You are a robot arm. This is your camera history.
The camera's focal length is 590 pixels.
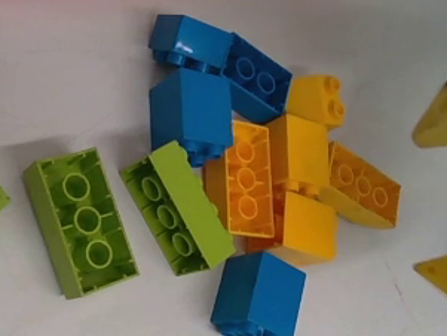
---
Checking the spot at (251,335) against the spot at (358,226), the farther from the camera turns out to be the spot at (358,226).
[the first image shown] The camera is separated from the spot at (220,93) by 12.3 inches.
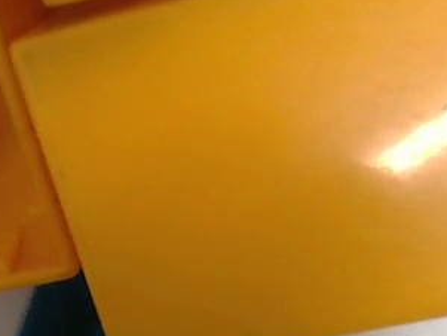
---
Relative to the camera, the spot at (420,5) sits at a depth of 1.7 inches.
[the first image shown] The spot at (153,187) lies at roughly 11.5 inches from the camera.
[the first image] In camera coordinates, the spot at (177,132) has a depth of 11.7 inches.
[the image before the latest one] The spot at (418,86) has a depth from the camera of 19.1 inches.
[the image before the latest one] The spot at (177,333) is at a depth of 11.6 inches.
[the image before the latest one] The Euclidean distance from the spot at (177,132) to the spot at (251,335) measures 4.3 inches.
